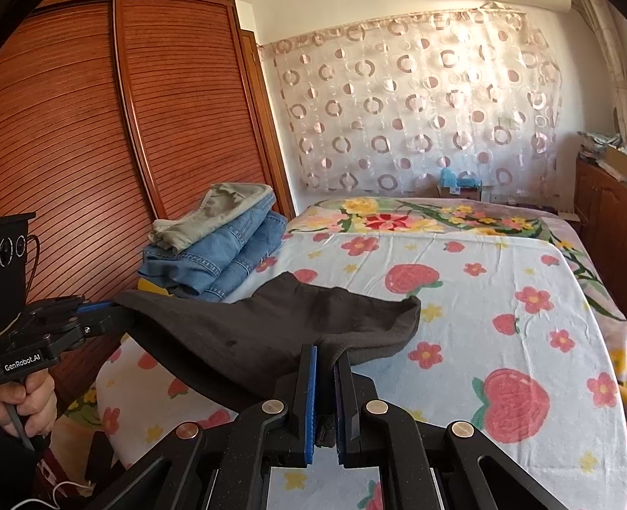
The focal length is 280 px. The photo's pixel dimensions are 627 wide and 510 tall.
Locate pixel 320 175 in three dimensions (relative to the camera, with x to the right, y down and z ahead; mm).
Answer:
(55, -647, 2298)

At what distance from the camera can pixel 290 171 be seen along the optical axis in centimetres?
240.1

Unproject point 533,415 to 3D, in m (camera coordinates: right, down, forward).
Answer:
(0.186, 0.130, 0.161)

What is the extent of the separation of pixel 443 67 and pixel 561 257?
1757 mm

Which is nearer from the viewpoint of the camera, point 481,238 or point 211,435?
point 211,435

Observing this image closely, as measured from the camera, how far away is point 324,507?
0.493 feet

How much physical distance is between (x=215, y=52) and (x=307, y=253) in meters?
1.109

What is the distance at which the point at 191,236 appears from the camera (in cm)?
42.5

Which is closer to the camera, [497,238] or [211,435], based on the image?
[211,435]

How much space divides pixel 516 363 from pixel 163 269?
487 mm

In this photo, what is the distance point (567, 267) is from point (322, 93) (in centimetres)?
205.5

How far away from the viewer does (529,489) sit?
3.4 cm

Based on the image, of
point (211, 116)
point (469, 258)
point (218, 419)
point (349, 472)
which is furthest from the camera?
point (211, 116)

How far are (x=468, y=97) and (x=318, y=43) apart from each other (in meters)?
1.118

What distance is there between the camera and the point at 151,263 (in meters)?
0.425

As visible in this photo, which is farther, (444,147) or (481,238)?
(444,147)

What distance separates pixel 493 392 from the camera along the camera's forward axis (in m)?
0.196

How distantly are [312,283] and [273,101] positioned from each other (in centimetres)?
214.6

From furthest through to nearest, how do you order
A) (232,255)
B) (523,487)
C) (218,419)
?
1. (232,255)
2. (218,419)
3. (523,487)

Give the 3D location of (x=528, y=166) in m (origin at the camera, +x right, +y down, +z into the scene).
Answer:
(1.427, -0.650, 1.486)

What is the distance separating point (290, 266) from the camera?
0.493 metres

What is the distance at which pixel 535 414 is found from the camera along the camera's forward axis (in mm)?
160

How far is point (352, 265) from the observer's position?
443 mm
